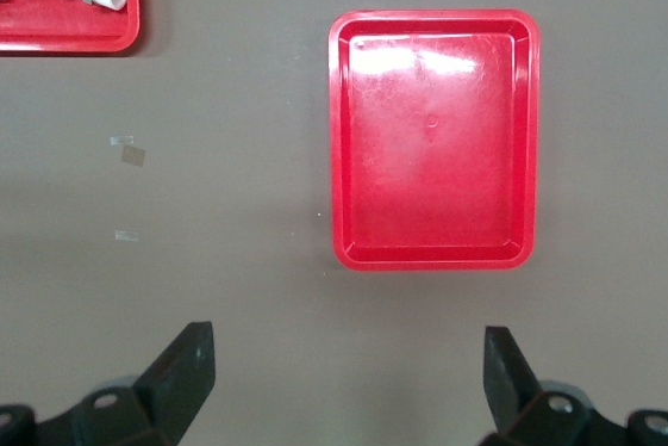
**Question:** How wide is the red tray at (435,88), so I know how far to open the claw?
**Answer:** Somewhere near 0.261 m.

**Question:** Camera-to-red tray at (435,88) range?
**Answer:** I'd say 0.609 m.

